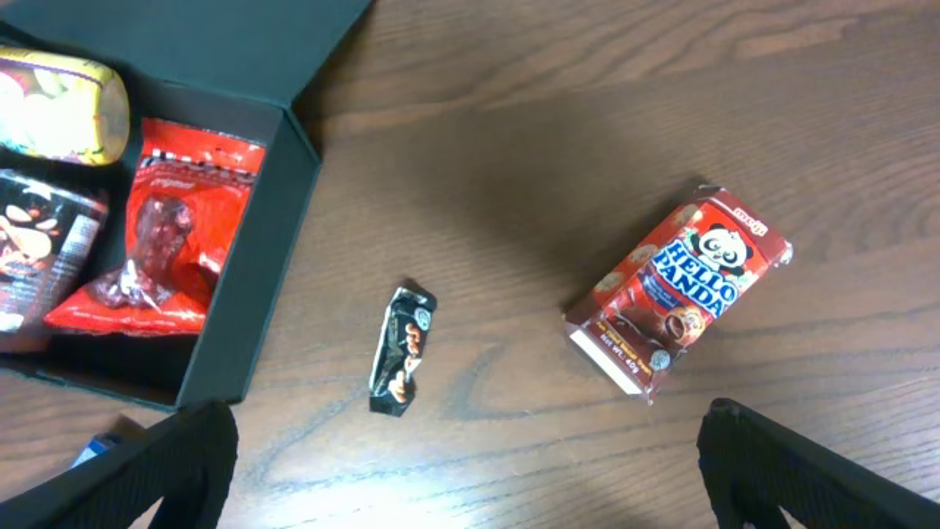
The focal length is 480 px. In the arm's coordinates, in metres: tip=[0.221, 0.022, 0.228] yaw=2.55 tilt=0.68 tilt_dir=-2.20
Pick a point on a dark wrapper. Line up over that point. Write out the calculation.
Dark wrapper: at (406, 328)
Spot straight below the gripper: (454, 401)
Offset right in the image ≈ -0.032 m
Offset up in the image ≈ 0.046 m
Image right, in the arm's axes = (cos(yaw), sin(yaw)) = (cos(2.55), sin(2.55)) = (-0.830, 0.558)
Image up, in the arm's axes = (-sin(yaw), cos(yaw)) = (-0.558, -0.830)
Move = offset right × image right + offset up × image up = -0.032 × (-0.830, 0.558) + 0.046 × (-0.558, -0.830) = (0.001, -0.056) m
Target = tip + move = (0.221, 0.022) + (0.001, -0.056) = (0.222, -0.034) m
Distance to move = √(0.001² + (-0.056)²) = 0.056 m
Lined up to begin with (within 0.02 m)? 0.056 ≥ 0.02, so no
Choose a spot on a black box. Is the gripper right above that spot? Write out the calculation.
Black box: at (216, 60)
Spot straight below the gripper: (454, 401)
Offset right in the image ≈ -0.150 m
Offset up in the image ≈ 0.200 m
Image right, in the arm's axes = (cos(yaw), sin(yaw)) = (cos(2.55), sin(2.55)) = (-0.830, 0.558)
Image up, in the arm's axes = (-sin(yaw), cos(yaw)) = (-0.558, -0.830)
Move = offset right × image right + offset up × image up = -0.150 × (-0.830, 0.558) + 0.200 × (-0.558, -0.830) = (0.013, -0.250) m
Target = tip + move = (0.221, 0.022) + (0.013, -0.250) = (0.234, -0.228) m
Distance to move = √(0.013² + (-0.250)²) = 0.250 m
Lined up (within 0.02 m)? 0.250 ≥ 0.02, so no
